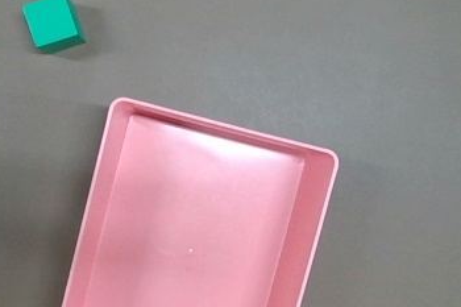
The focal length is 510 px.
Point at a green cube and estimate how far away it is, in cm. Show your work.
Pixel: (54, 24)
Endpoints: (30, 32), (77, 15)
Size in the image = sqrt((77 - 30)^2 + (32 - 15)^2) = 50 px
True size: about 5.5 cm
Distance = focal length * true size / size in the image = 510 * 5.5 / 50 = 56.1 cm
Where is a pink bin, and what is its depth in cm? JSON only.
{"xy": [206, 208], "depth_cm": 62.3}
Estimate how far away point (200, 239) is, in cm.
62.5
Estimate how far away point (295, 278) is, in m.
0.551
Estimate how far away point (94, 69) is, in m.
0.610
